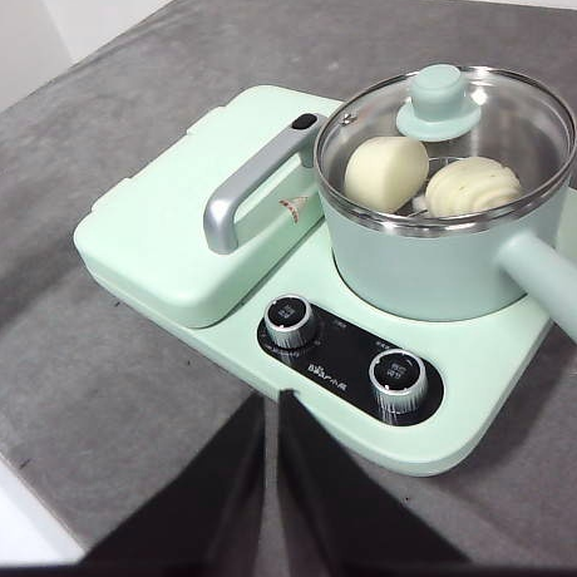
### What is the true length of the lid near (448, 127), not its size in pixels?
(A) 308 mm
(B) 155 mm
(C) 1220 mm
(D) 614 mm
B

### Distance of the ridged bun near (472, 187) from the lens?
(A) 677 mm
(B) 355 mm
B

